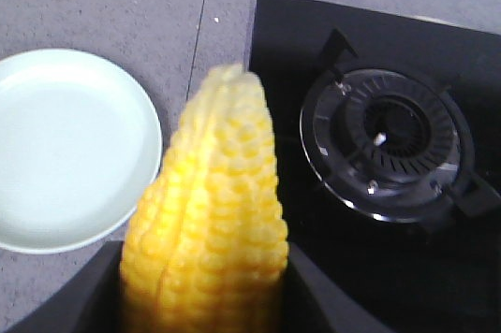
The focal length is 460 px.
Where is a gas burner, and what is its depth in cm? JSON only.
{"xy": [387, 139], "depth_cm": 44.6}
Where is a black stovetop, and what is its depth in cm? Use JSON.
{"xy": [431, 284], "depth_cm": 41.3}
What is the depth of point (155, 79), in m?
0.476
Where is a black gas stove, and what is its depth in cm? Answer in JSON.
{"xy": [385, 100], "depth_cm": 46.9}
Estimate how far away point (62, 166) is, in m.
0.422
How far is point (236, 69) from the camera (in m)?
0.113
